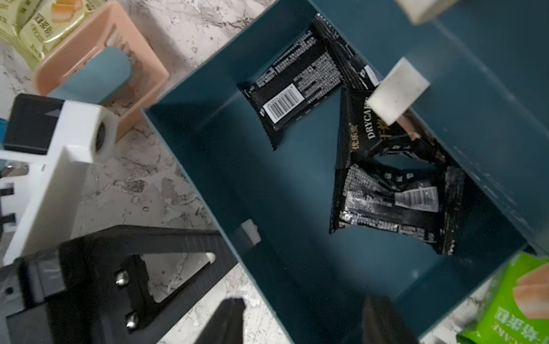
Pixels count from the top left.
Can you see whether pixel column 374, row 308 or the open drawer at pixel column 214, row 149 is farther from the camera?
That would be the open drawer at pixel column 214, row 149.
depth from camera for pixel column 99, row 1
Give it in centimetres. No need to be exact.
I'd estimate 28 cm.
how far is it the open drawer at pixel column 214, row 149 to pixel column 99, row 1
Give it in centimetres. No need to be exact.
Best guess: 16 cm.
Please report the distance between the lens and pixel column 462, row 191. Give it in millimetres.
I'd estimate 203 mm.
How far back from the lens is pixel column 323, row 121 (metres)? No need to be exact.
Maybe 0.24 m.
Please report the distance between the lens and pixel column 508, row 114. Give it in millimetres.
I'd say 90 mm.
